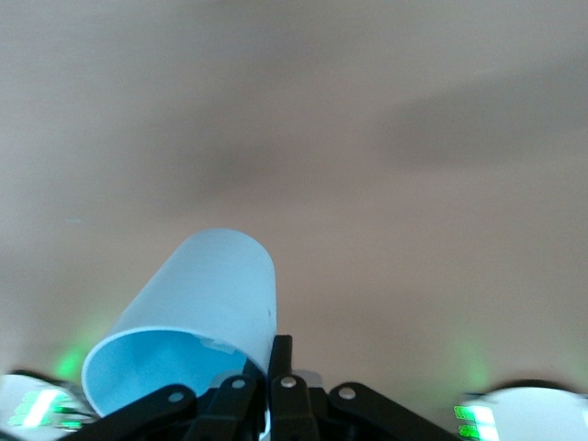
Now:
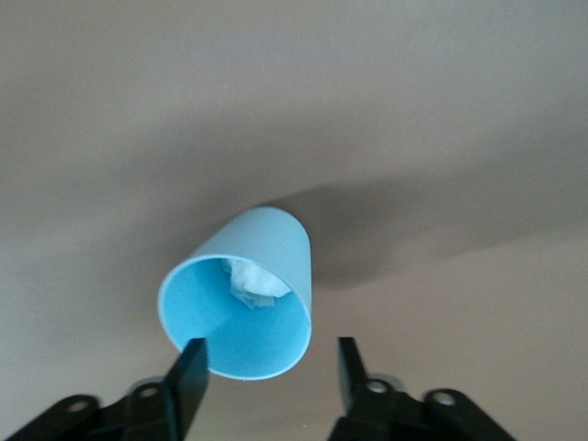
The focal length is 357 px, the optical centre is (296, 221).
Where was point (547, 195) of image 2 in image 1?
[226, 178]
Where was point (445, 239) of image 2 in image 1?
[180, 193]
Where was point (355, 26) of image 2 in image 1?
[98, 73]
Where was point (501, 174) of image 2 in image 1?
[199, 163]
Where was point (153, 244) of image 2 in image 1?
[13, 174]
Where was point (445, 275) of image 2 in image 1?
[186, 212]
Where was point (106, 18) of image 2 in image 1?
out of view
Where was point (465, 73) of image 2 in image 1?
[165, 108]
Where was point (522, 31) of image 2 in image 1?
[188, 93]
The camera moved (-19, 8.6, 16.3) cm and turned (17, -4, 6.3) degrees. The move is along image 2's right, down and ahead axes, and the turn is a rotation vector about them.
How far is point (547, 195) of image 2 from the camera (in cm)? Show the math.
In image 1: (226, 178)
Lens distortion: small
Without the rotation = (226, 178) rotated by (-17, 4, -6.3) degrees = (253, 291)
Disparity in x = 253 - 547 = -294 px
Pixels from centre = 253 - 296 = -43 px
Depth = (focal length * move right - pixels from centre * move ahead) / disparity = (357 * (-19) - (-43) * 16.3) / (-294) = (-6783 - (-700.9)) / (-294) = -6082.1 / (-294) = 20.7 cm
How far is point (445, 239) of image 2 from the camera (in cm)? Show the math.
In image 1: (180, 193)
Lens distortion: small
Without the rotation = (180, 193) rotated by (-17, 4, -6.3) degrees = (208, 311)
Disparity in x = 208 - 445 = -237 px
Pixels from centre = 208 - 296 = -88 px
Depth = (focal length * move right - pixels from centre * move ahead) / disparity = (357 * (-19) - (-88) * 16.3) / (-237) = (-6783 - (-1434.4)) / (-237) = -5348.6 / (-237) = 22.6 cm
